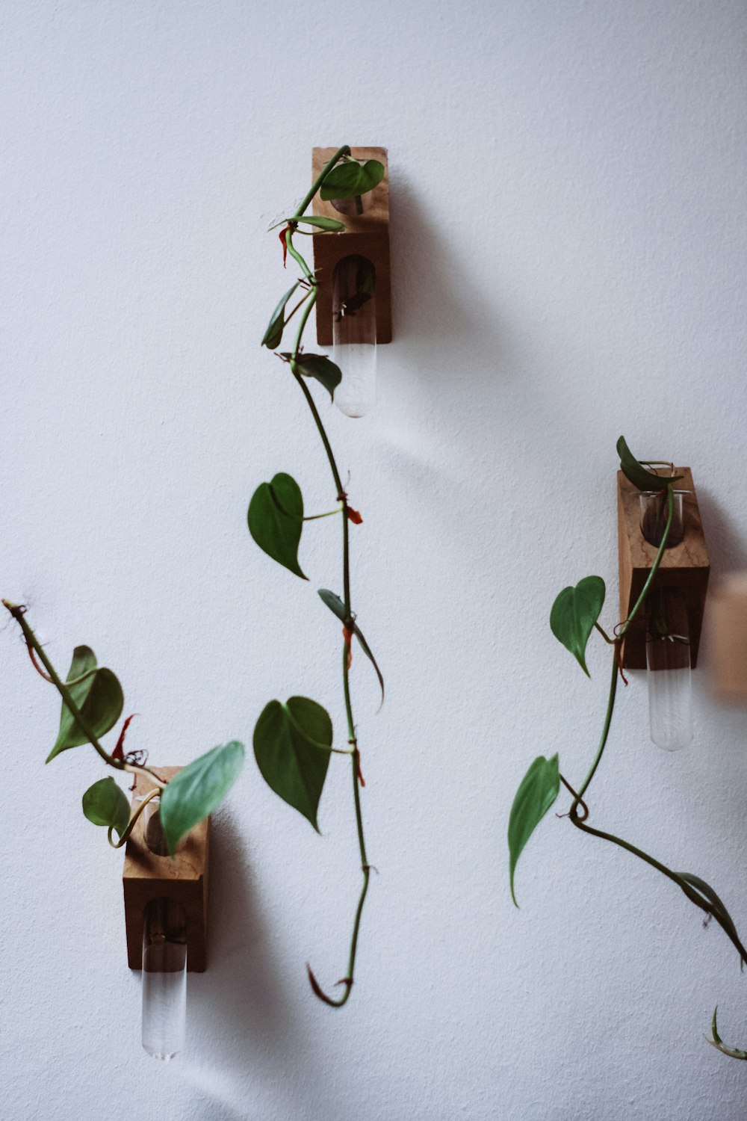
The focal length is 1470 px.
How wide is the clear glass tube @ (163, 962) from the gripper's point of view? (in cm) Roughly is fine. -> approx. 2 cm
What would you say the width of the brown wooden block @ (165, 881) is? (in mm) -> approx. 40 mm
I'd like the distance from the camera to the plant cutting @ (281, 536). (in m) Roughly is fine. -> approx. 0.67 m
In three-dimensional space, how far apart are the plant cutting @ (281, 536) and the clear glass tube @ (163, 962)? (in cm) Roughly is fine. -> approx. 23 cm
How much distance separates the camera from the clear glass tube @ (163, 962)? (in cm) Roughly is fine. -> approx. 73 cm
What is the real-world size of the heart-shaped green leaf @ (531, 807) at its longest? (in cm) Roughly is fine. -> approx. 7 cm
